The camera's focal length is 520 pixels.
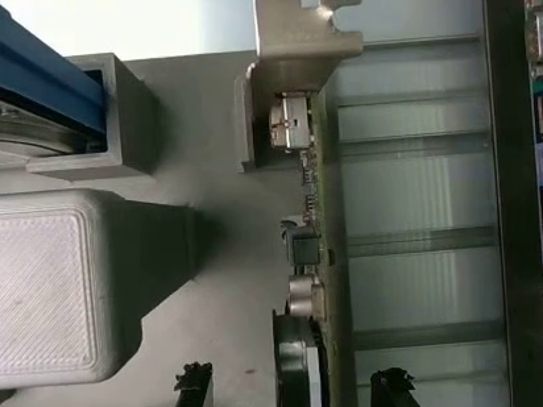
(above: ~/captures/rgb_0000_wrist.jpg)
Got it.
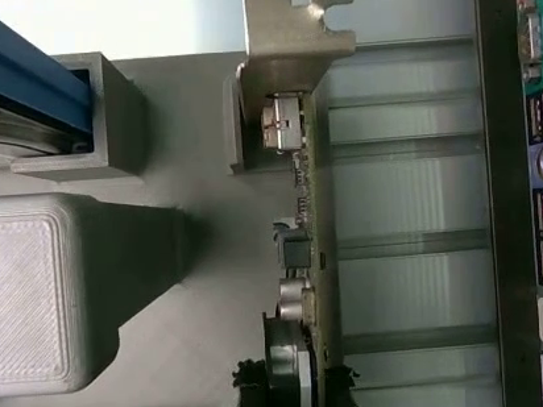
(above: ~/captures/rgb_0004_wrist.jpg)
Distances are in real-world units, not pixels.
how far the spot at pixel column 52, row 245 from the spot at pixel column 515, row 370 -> Looks like 19.0 centimetres.
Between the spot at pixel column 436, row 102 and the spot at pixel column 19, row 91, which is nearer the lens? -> I'd say the spot at pixel column 19, row 91.
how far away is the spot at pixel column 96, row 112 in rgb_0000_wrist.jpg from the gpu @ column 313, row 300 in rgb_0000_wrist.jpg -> ~9.3 centimetres
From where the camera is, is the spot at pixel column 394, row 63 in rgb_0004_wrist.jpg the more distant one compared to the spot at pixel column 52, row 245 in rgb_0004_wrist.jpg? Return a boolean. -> True
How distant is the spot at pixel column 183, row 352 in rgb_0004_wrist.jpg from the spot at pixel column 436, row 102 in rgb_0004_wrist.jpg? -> Estimated: 14.6 centimetres.
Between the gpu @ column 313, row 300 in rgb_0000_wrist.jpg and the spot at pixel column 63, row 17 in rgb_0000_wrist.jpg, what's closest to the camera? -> That would be the gpu @ column 313, row 300 in rgb_0000_wrist.jpg.
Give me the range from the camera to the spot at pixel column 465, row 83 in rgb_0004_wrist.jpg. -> Roughly 21.5 centimetres.
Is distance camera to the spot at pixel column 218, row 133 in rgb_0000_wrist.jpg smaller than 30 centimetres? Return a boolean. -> True
